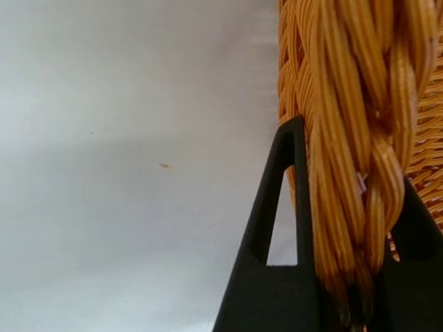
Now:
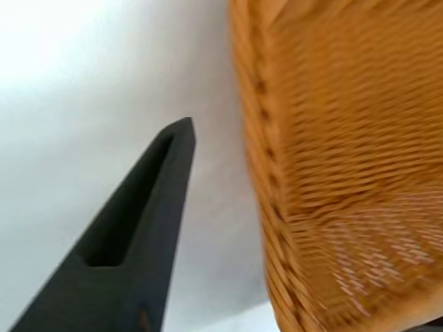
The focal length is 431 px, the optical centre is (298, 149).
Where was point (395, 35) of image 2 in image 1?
out of view
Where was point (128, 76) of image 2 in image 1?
out of view
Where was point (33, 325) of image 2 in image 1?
on the gripper
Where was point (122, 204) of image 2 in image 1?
on the gripper
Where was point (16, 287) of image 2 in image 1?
out of view
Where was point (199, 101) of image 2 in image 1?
out of view
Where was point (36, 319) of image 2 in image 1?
on the gripper
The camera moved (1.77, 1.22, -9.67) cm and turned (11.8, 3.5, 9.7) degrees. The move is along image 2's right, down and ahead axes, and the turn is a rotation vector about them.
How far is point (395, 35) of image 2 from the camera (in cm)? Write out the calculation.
Match in image 1: out of view, so can't triangulate
Estimated depth ≈ 28.8 cm
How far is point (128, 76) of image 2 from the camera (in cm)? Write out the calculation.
Match in image 1: out of view, so can't triangulate
Estimated depth ≈ 21.1 cm
